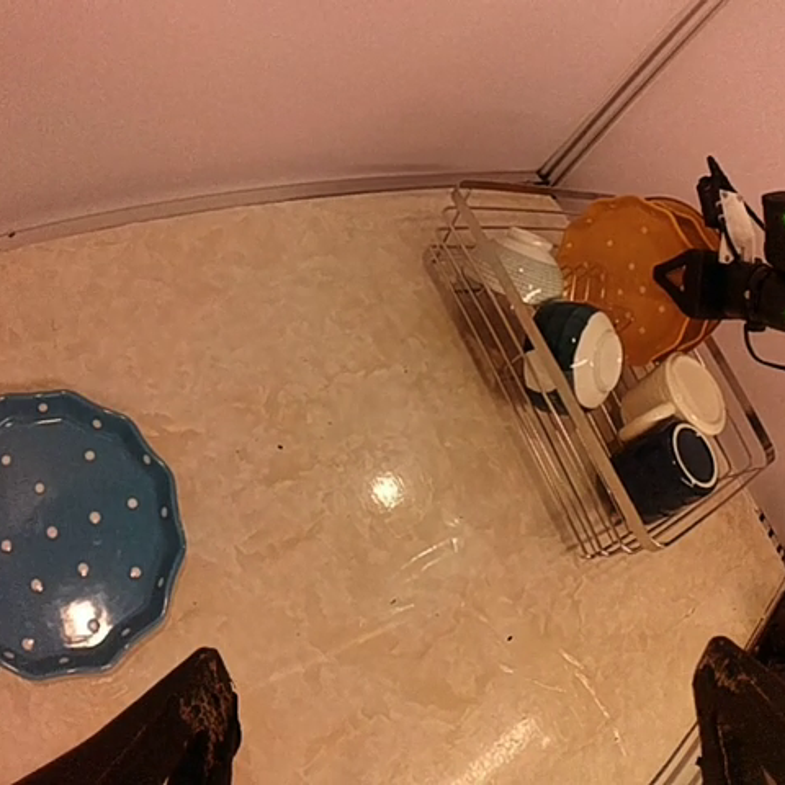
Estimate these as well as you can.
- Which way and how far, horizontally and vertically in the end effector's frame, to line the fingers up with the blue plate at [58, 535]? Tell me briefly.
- Go 26.3 cm left and 13.5 cm down.
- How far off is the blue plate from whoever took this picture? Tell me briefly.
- The blue plate sits 31.3 cm from the camera.
